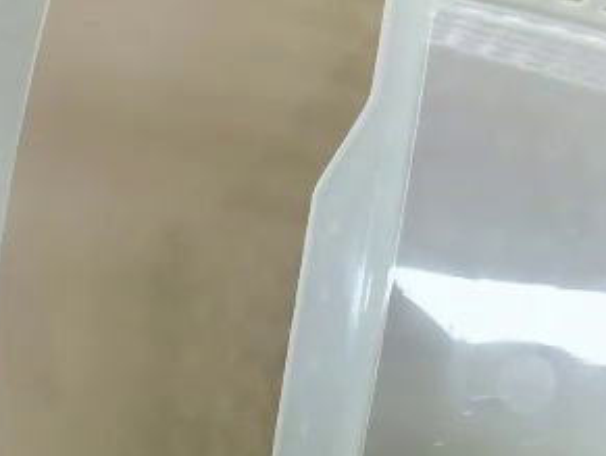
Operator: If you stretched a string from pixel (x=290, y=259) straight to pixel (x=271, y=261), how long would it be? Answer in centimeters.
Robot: ~0.5 centimeters
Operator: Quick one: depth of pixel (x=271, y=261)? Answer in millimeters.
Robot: ~181 millimeters
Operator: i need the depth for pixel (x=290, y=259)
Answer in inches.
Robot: ~7.1 inches
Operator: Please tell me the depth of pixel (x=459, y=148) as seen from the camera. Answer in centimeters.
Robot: ~18.2 centimeters
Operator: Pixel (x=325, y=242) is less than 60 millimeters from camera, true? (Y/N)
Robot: N
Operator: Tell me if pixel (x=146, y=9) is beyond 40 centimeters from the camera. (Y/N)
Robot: N
